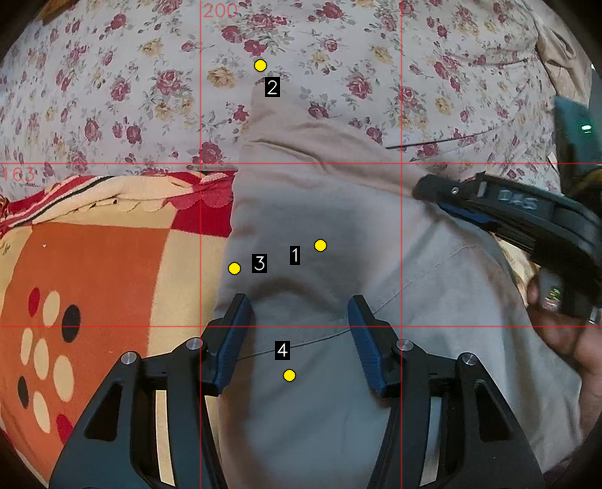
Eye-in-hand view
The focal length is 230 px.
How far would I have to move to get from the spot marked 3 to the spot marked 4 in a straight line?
6.4 cm

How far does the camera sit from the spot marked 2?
17.3 cm

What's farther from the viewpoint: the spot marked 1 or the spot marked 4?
the spot marked 1

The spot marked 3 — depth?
12.5 cm

